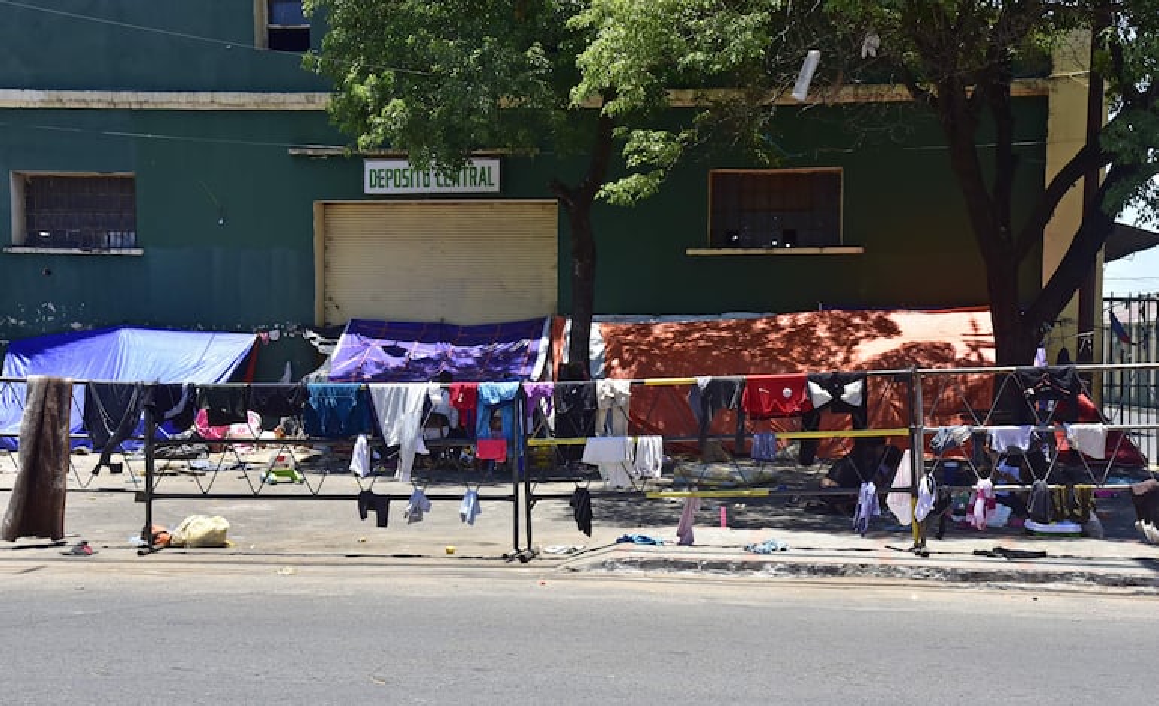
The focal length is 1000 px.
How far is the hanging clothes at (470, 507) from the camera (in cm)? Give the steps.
Edges: (470, 488), (470, 525)
Real size ≈ 36.0 cm
Apparent size = 525 - 488 = 37 px
Distance = focal length * real size / apparent size = 1000 * 36.0 / 37 = 973.0 cm
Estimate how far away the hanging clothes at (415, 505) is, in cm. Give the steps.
Edges: (422, 487), (409, 524)
Real size ≈ 38.0 cm
Apparent size = sqrt((422 - 409)^2 + (524 - 487)^2) = 39 px
Distance = focal length * real size / apparent size = 1000 * 38.0 / 39 = 974.4 cm
